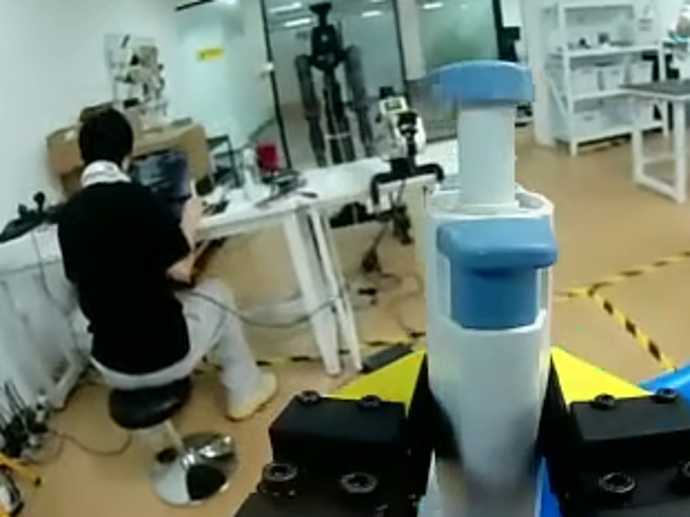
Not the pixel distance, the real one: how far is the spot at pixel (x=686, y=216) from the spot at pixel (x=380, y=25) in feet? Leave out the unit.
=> 13.6
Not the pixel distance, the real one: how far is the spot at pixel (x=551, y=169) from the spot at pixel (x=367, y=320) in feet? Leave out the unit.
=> 7.8
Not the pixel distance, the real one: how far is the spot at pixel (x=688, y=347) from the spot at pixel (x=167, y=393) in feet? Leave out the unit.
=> 6.0
